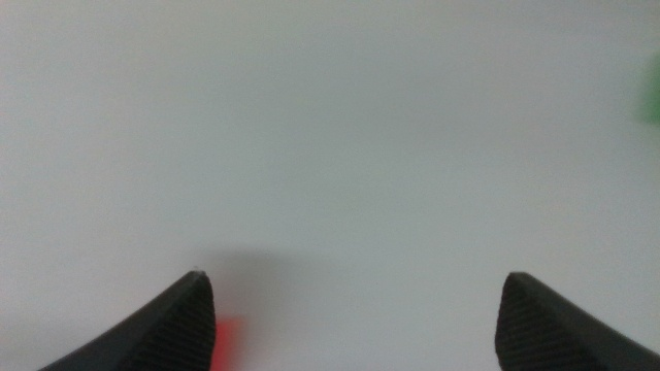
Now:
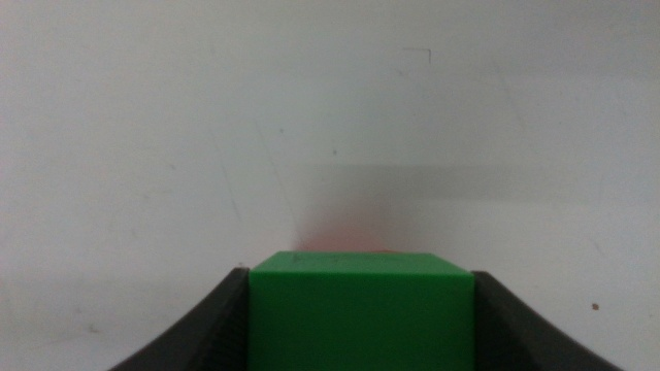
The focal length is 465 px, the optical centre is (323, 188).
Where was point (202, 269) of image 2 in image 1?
[128, 301]
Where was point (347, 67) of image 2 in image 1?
[259, 160]
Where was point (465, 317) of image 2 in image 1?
on the gripper
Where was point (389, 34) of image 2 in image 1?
[295, 138]
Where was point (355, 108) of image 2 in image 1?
[260, 192]
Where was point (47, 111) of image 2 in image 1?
[31, 169]
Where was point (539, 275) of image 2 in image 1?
[377, 336]
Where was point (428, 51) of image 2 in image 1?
[323, 154]
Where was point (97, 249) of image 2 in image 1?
[54, 277]
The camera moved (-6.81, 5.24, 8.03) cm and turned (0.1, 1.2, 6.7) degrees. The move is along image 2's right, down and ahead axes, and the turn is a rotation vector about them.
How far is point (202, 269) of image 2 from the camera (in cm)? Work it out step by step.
Same point in image 1: (128, 301)
Lens distortion: small
Without the rotation = (128, 301) rotated by (-0.1, -1.2, -6.7) degrees = (131, 326)
Shift in x = 131 - 202 = -71 px
Pixels from centre = 131 - 323 = -192 px
Depth = (focal length * move right - pixels from centre * move ahead) / shift = (465 * (-6.81) - (-192) * 8.03) / (-71) = (-3166.65 - (-1541.76)) / (-71) = -1624.89 / (-71) = 22.9 cm
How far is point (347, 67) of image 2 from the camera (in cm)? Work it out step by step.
Same point in image 1: (259, 160)
Lens distortion: small
Without the rotation = (259, 160) rotated by (-0.1, -1.2, -6.7) degrees = (246, 169)
Shift in y = 169 - 67 = 102 px
Pixels from centre = 169 - 188 = -19 px
Depth = (focal length * move down - pixels from centre * move ahead) / shift = (465 * 5.24 - (-19) * 8.03) / 102 = (2436.6 - (-152.57)) / 102 = 2589.17 / 102 = 25.4 cm
